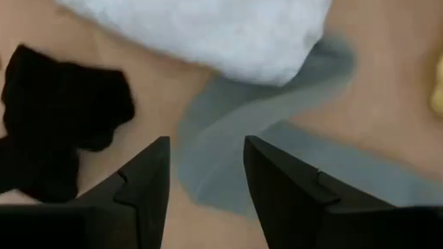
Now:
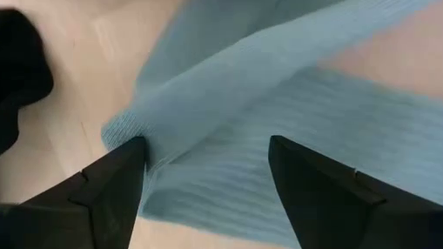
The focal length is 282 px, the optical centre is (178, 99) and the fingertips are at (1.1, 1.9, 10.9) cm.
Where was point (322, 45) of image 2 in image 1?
[289, 110]
